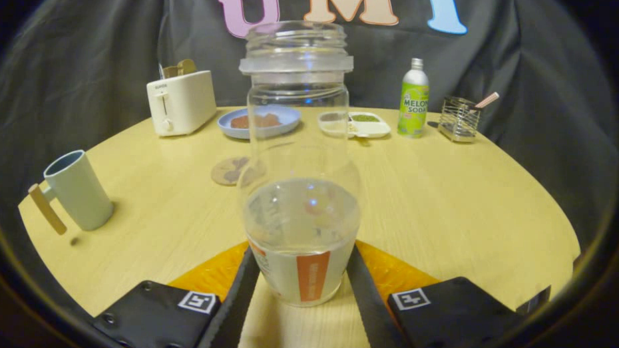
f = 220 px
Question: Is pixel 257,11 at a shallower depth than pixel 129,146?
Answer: Nope.

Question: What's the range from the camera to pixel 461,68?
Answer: 55.4 cm.

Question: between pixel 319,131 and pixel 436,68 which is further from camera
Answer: Pixel 436,68.

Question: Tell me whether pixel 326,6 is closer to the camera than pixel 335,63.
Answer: Nope.

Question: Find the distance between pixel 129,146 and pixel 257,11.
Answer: 72.7 cm.

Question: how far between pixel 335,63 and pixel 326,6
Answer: 79.9 cm.

